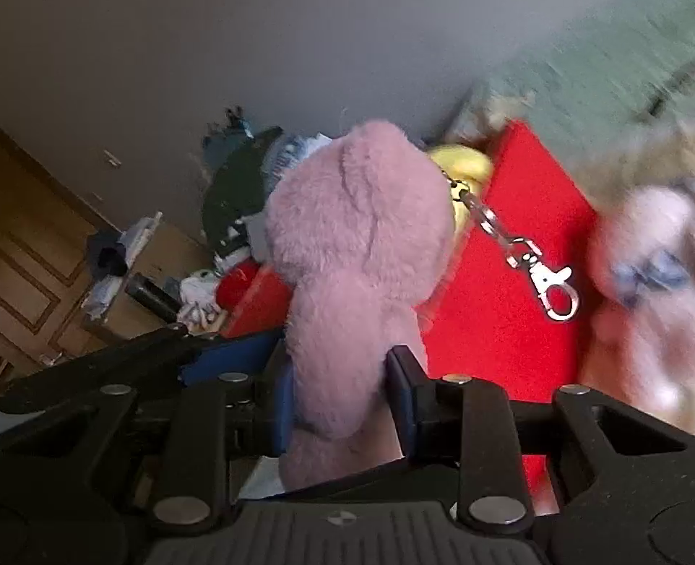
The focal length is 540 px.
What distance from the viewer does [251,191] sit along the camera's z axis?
93.6cm

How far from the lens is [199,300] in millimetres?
1061

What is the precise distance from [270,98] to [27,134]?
175.0cm

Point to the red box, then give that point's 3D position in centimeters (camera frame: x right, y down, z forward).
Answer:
(496,319), at (7.7, 2.0, 27.2)

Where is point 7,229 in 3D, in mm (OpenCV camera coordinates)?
(-1746, -227, 2363)

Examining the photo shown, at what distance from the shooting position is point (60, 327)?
249.4cm

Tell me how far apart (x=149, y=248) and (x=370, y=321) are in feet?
4.537

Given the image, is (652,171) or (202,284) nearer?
(652,171)

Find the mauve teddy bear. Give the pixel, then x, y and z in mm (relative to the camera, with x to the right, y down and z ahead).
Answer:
(354,273), at (2, -2, 132)

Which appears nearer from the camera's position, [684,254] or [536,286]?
[684,254]

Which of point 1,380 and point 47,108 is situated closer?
point 47,108

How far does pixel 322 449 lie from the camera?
0.126 m

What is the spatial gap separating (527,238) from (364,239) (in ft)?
0.606

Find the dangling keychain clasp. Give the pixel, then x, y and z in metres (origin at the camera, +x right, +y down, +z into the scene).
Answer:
(549, 284), at (0.117, 0.003, 0.298)

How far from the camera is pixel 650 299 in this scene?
246 millimetres

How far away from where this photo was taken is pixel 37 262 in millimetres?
2445

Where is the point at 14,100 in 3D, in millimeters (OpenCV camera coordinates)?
(-1413, -728, 1864)

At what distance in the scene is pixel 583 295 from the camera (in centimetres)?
31.8

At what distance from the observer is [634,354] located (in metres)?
0.253

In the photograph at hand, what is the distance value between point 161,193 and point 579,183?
1.690 m
